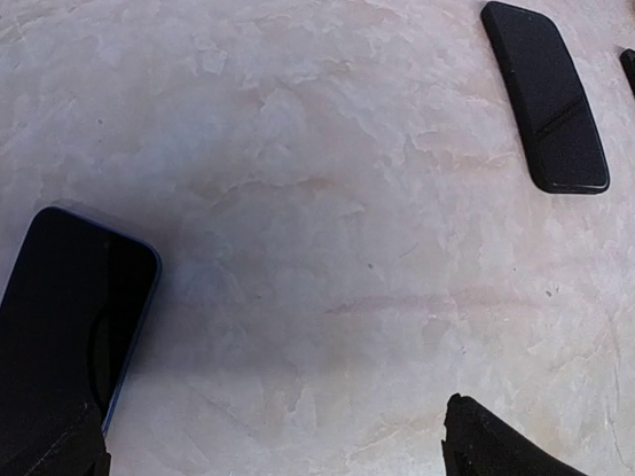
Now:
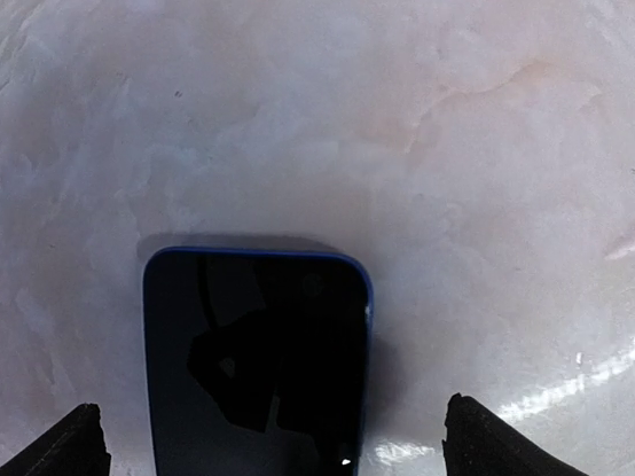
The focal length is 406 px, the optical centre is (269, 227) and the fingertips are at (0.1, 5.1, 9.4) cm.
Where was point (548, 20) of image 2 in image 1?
[345, 156]
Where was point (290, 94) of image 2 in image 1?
[162, 148]
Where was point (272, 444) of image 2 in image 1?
[64, 357]
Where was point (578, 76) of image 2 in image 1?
[349, 196]
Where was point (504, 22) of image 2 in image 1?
[312, 149]
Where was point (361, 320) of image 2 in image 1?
[147, 288]
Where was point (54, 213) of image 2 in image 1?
out of view
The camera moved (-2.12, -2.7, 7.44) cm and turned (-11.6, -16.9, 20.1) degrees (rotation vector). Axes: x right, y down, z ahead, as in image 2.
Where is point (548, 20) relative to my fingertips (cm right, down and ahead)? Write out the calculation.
Same point in image 1: (345, 156)
Lens distortion: too large to triangulate
Depth by eye ≈ 10.2 cm
Right of the camera ≈ 9.5 cm
Down from the camera ≈ -7.1 cm
From the fingertips = (right, down, depth) − fingertips = (9.5, -7.1, 10.2) − (0.1, 5.1, 9.4) = (9.4, -12.2, 0.8) cm
Is that point where the fingertips would close? no
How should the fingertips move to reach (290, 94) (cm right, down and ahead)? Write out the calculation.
Same point in image 1: (162, 148)
Lens distortion: too large to triangulate
Depth by eye ≈ 12.4 cm
Right of the camera = (x − centre x) × depth ÷ focal length = (290 − 269) × 12.4 ÷ 406 = 0.6 cm
Down from the camera = (y − centre y) × depth ÷ focal length = (94 − 227) × 12.4 ÷ 406 = -4.1 cm
From the fingertips = (right, down, depth) − fingertips = (0.6, -4.1, 12.4) − (0.1, 5.1, 9.4) = (0.5, -9.2, 3.0) cm
Is that point where the fingertips would close? no
